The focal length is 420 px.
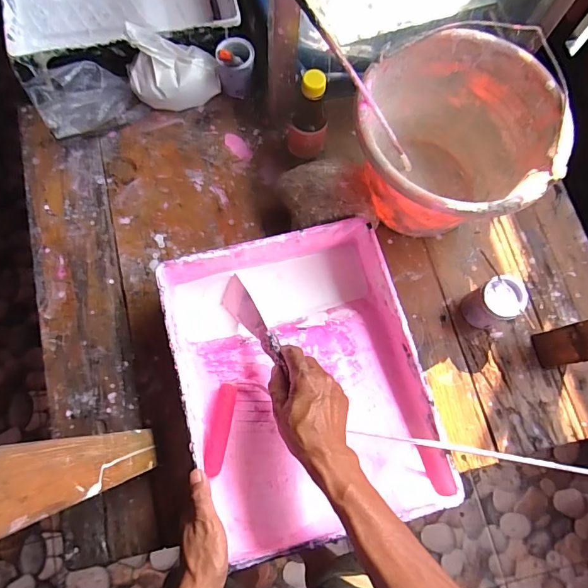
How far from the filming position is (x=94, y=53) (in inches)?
24.94

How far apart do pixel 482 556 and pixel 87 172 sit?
4.541ft

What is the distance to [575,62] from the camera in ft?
3.58

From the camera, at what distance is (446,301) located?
60.7 cm

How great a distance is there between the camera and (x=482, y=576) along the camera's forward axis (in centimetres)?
116.8

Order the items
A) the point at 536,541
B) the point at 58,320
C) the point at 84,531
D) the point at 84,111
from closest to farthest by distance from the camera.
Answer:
the point at 84,531 → the point at 58,320 → the point at 84,111 → the point at 536,541

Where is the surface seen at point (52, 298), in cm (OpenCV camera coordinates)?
(-34.1, 0.6, 57.3)

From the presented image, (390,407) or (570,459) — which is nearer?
(390,407)

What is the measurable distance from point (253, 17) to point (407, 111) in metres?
0.29

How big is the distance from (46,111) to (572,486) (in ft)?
5.21

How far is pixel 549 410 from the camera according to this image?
1.875 ft

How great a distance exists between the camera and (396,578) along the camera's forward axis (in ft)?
1.04

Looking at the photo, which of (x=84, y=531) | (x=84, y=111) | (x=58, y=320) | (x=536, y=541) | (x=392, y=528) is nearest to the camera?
(x=392, y=528)

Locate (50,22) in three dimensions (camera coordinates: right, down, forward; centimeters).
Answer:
(-39.0, -43.2, 67.1)

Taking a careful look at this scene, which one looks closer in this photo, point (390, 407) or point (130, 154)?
point (390, 407)

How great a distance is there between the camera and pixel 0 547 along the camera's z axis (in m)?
1.13

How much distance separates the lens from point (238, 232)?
62.1 centimetres

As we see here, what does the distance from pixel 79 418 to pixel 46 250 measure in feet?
0.81

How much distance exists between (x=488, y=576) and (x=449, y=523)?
16.2 cm

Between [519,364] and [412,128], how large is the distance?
0.38 meters

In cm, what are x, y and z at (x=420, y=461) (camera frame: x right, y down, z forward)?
(14.8, 19.8, 49.1)

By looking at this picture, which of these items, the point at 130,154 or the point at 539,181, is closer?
the point at 539,181

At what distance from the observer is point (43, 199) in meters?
0.62
